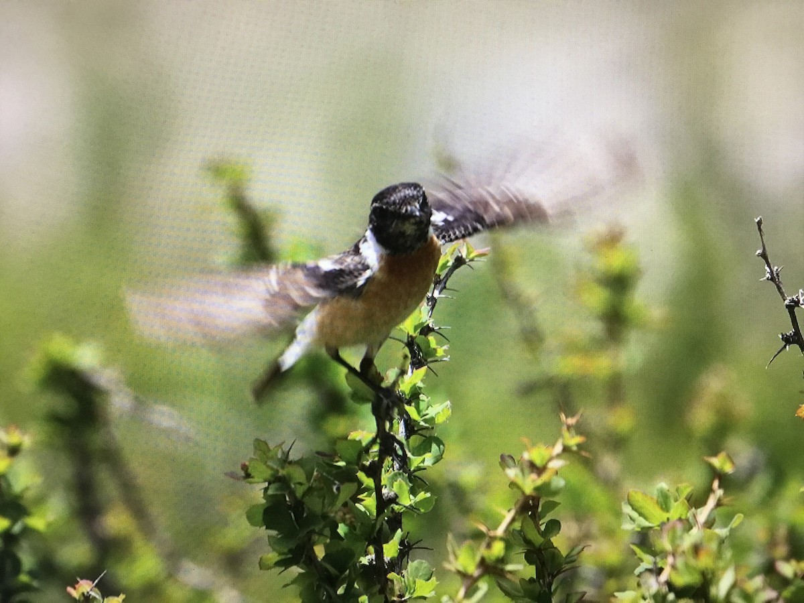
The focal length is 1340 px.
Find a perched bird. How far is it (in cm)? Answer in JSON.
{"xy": [377, 261], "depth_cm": 48.3}
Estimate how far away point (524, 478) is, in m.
0.350
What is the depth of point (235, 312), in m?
0.416
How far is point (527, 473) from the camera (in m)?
0.353
